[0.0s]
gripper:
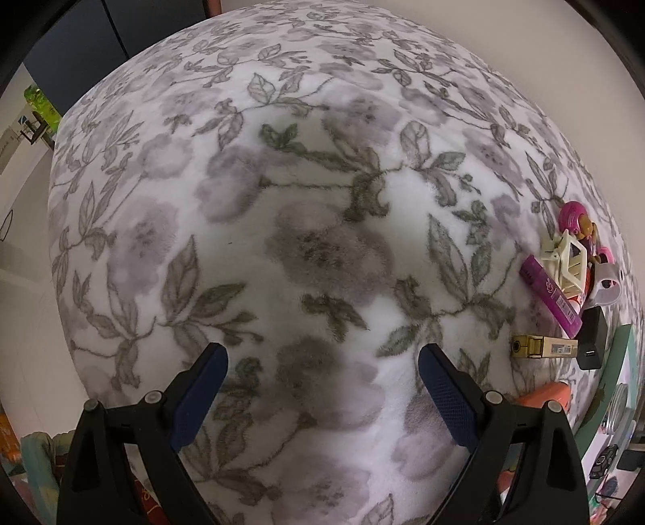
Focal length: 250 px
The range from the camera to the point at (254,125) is 16.3 cm.
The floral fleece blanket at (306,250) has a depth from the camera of 14.2 cm.
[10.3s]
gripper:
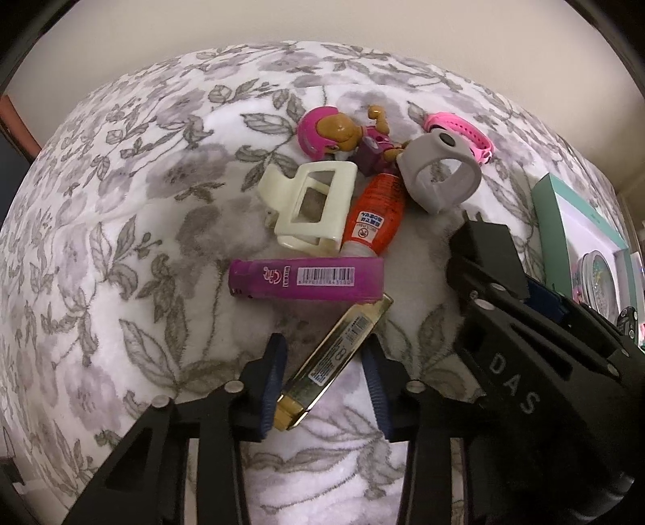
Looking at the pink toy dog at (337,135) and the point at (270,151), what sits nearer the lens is the pink toy dog at (337,135).
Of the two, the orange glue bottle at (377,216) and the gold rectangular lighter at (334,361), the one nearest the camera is the gold rectangular lighter.
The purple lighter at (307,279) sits 10.9 cm from the camera.
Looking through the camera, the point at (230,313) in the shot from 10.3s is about 12.9 cm away.
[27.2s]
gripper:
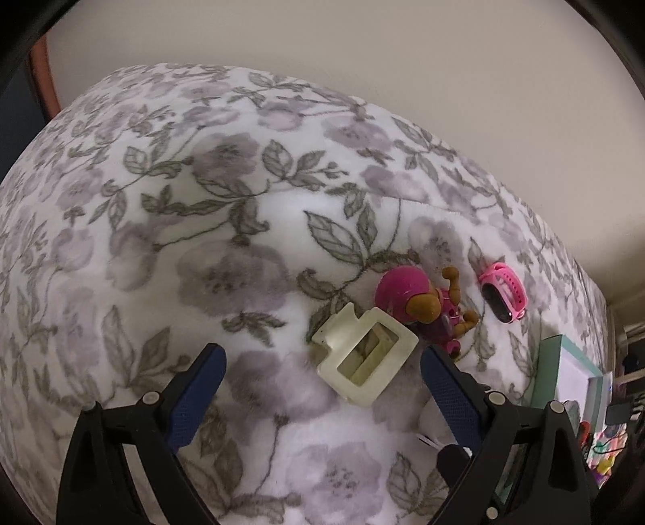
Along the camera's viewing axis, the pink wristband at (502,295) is 17.2 cm out.
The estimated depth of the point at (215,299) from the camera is 14.6 cm.
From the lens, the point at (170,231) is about 15.5 cm away.
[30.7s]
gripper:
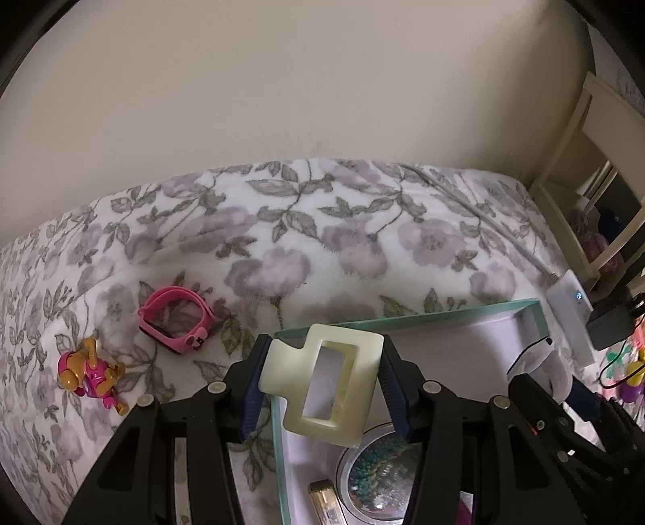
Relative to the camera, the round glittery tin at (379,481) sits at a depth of 10.1 cm.
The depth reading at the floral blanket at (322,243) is 21.5 cm.
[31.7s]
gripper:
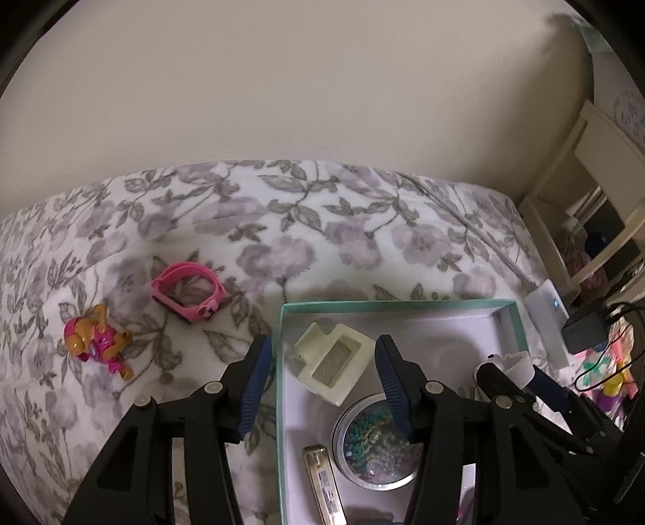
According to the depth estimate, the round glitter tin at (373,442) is 13.0 cm from the camera.
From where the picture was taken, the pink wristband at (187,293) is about 19.6 cm away.
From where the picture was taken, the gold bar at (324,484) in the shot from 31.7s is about 11.9 cm away.
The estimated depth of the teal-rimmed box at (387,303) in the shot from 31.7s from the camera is 18.4 cm.
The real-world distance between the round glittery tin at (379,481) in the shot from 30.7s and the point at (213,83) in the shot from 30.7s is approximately 36.7 cm.
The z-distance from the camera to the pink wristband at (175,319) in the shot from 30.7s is 17.5 cm.
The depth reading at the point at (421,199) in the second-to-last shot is 25.0 cm.
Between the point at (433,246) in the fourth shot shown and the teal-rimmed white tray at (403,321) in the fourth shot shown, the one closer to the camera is the teal-rimmed white tray at (403,321) in the fourth shot shown.
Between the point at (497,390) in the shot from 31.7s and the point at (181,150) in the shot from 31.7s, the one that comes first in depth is the point at (497,390) in the shot from 31.7s.
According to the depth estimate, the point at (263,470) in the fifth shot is 13.6 cm from the camera.
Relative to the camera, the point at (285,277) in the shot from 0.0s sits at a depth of 13.8 cm.
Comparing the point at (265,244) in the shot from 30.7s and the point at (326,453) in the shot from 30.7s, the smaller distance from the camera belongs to the point at (326,453) in the shot from 30.7s.
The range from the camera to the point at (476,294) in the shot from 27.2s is 18.7 cm.
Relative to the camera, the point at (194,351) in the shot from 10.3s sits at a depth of 12.2 cm.
